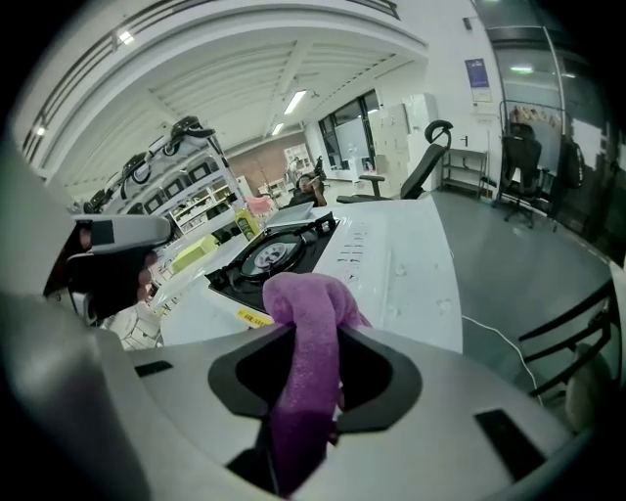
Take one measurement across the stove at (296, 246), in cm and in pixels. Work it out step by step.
True size ≈ 23.1 cm
Endpoints: (230, 298), (334, 218)
Size in the image = √((334 − 230)² + (298 − 218)²) = 131 px
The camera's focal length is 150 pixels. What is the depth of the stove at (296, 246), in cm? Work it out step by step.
Depth = focal length × true size ÷ size in the image = 150 × 23.1 ÷ 131 = 26.5 cm
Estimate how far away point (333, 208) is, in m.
0.564
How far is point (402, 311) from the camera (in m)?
0.186
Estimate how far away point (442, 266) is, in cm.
21.1
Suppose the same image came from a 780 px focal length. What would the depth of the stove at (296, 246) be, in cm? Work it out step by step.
Depth = focal length × true size ÷ size in the image = 780 × 23.1 ÷ 131 = 137.5 cm
